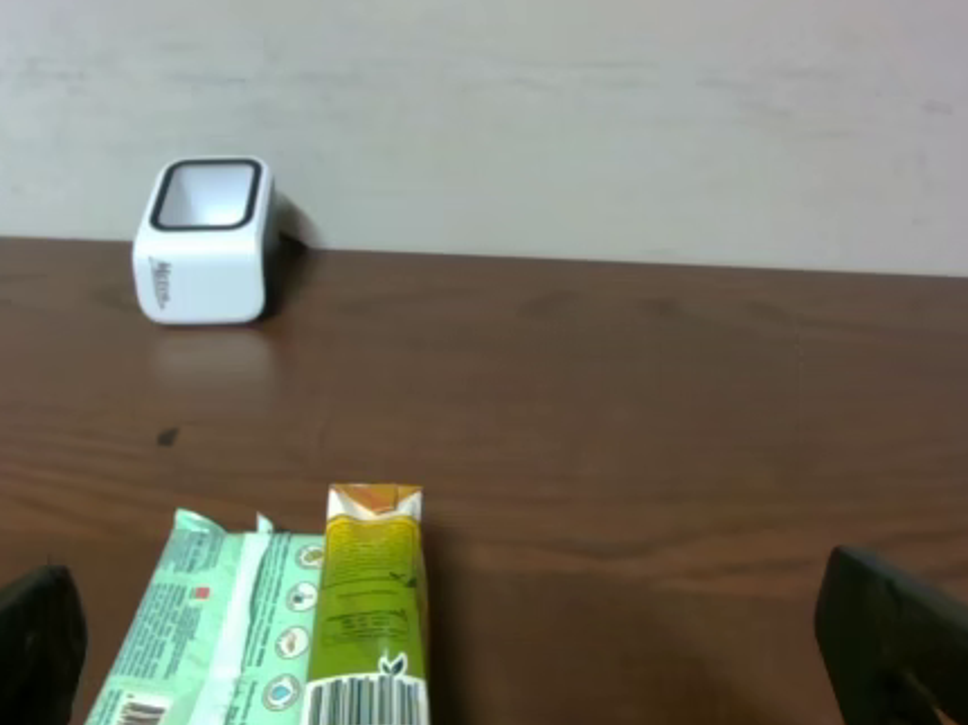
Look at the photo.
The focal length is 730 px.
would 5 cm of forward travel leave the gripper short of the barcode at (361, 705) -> yes
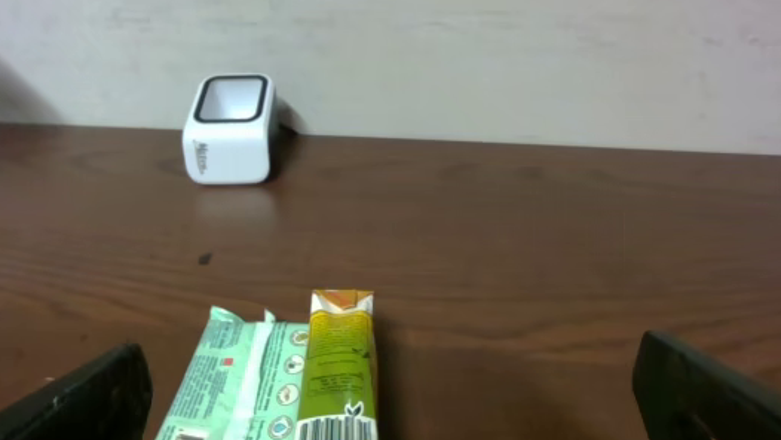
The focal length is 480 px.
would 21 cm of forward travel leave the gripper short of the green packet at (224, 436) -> no
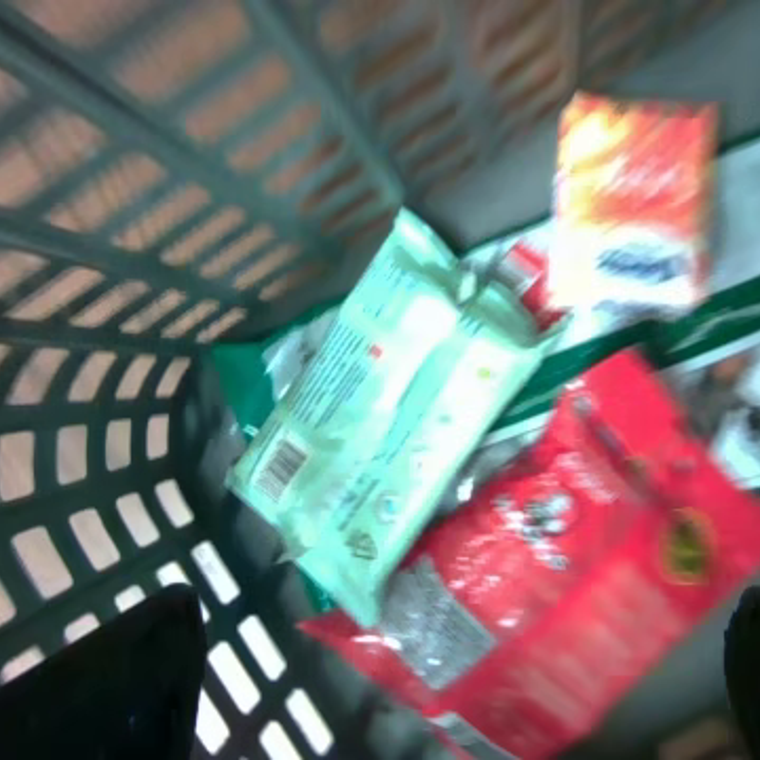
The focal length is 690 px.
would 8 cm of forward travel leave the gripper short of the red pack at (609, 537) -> yes
